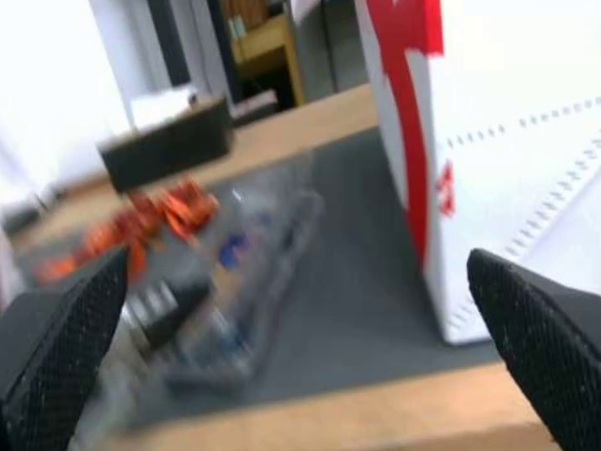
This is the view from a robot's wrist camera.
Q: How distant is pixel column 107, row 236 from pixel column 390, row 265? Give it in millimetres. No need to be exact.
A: about 375 mm
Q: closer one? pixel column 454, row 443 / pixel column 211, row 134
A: pixel column 454, row 443
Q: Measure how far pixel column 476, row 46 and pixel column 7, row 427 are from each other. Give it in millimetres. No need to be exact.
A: about 210 mm
